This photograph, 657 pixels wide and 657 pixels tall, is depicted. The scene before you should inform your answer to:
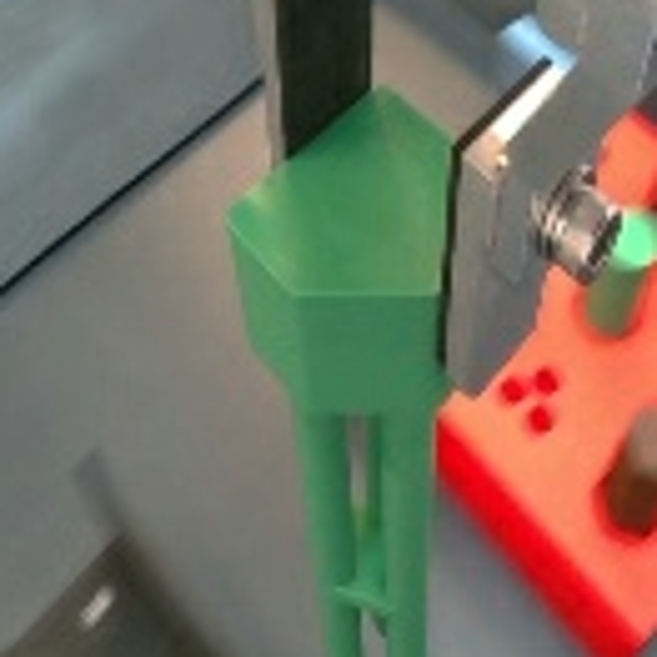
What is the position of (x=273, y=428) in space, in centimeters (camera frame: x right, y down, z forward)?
(-3.4, 4.7, 48.5)

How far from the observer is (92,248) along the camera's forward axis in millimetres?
555

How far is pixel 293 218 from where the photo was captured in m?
0.145

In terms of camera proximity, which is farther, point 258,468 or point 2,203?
point 2,203

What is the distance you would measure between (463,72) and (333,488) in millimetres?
494

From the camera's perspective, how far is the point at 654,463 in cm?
35.7

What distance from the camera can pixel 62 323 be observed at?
1.725ft

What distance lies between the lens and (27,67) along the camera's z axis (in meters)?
0.545

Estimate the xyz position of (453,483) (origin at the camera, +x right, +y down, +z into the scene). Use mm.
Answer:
(74, 69, 456)

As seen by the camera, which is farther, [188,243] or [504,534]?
[188,243]

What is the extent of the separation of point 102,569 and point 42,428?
9.0 cm

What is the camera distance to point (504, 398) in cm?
44.8

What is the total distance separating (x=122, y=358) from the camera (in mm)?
512

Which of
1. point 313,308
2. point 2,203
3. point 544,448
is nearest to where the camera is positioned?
point 313,308

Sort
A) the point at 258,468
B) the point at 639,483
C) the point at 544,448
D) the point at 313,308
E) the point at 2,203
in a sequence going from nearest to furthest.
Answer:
1. the point at 313,308
2. the point at 639,483
3. the point at 544,448
4. the point at 258,468
5. the point at 2,203

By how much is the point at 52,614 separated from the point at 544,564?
0.269 m

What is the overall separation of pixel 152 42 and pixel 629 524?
41.3 cm

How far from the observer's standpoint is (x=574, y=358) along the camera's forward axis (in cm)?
44.5

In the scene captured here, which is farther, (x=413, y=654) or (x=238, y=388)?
(x=238, y=388)

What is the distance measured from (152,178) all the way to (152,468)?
0.183 m

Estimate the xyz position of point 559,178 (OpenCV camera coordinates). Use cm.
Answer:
(3.2, -1.6, 10.9)

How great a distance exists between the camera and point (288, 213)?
0.146 metres

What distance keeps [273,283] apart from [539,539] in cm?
30.4
